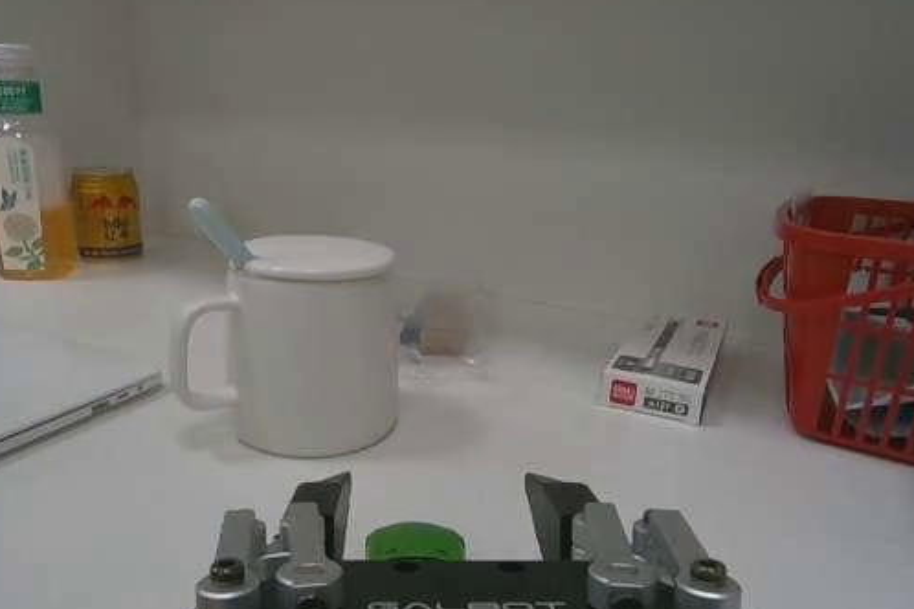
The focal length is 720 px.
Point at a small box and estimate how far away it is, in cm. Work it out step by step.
Position in the image: (657, 373)
Edge pixels: (611, 352), (711, 373)
Size in the image = sqrt((711 - 611)**2 + (373 - 352)**2) = 102 px
True size ~ 6.0 cm
Depth = focal length * true size / size in the image = 720 * 6.0 / 102 = 42.4 cm
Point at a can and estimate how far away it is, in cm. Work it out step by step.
Position in the image: (107, 199)
Edge pixels: (103, 168), (110, 258)
Size in the image = sqrt((110 - 103)**2 + (258 - 168)**2) = 90 px
True size ~ 8.8 cm
Depth = focal length * true size / size in the image = 720 * 8.8 / 90 = 70.4 cm
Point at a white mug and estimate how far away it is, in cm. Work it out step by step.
Position in the image: (311, 391)
Edge pixels: (171, 346), (397, 346)
Size in the image = 397 - 171 = 226 px
True size ~ 11.0 cm
Depth = focal length * true size / size in the image = 720 * 11.0 / 226 = 35.0 cm
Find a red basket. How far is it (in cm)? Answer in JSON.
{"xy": [889, 309], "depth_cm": 34.1}
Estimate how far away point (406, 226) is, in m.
0.683
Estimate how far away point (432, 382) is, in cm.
45.7
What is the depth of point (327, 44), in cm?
67.9
